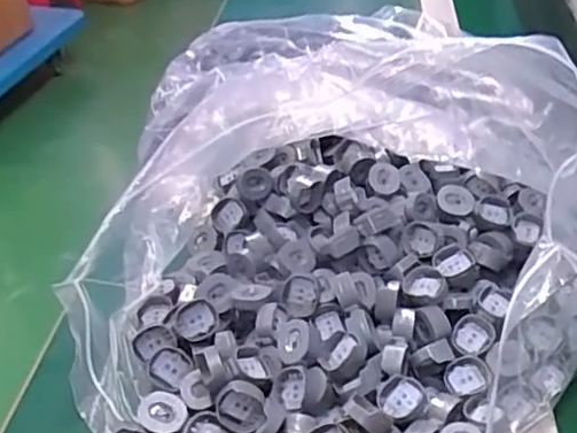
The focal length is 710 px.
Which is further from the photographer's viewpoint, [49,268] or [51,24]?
[51,24]

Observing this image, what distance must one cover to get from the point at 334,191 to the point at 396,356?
157 mm

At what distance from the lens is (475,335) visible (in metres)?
0.457

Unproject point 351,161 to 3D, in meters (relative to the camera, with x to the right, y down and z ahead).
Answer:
(0.051, -0.043, 0.575)

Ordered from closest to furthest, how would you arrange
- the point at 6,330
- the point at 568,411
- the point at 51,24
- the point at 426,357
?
the point at 426,357 → the point at 568,411 → the point at 6,330 → the point at 51,24

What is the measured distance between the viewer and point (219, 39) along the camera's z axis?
77.7 centimetres

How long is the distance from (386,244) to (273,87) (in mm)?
137

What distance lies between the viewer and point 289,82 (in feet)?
1.409

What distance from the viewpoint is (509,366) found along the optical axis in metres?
0.439

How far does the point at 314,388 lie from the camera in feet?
1.387

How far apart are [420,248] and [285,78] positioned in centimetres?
16.1

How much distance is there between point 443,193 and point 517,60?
179mm

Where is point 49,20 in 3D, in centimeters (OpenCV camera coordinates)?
(-81.7, -66.7, 257.7)

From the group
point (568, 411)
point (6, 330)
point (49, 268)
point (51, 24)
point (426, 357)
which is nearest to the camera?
point (426, 357)

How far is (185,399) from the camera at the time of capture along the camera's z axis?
424 mm

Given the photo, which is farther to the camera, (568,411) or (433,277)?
(568,411)

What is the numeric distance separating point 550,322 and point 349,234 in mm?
146

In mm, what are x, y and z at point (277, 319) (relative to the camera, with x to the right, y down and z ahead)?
(-7, 68, 461)

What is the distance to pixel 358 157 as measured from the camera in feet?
1.876

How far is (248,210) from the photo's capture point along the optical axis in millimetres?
576

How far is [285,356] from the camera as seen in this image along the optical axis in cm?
44.5

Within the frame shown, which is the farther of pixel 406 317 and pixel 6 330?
pixel 6 330
